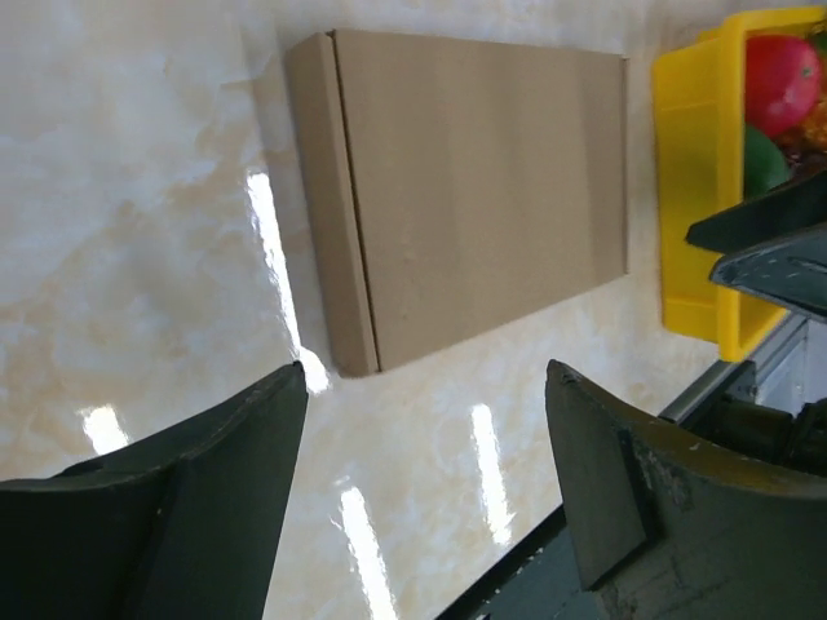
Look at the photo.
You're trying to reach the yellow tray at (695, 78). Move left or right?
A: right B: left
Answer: A
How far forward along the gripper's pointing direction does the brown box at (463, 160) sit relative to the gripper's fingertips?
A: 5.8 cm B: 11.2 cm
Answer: B
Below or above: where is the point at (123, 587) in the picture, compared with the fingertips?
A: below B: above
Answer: A
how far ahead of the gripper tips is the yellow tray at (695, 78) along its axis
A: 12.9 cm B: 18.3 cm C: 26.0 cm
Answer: C
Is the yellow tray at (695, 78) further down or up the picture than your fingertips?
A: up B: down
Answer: A
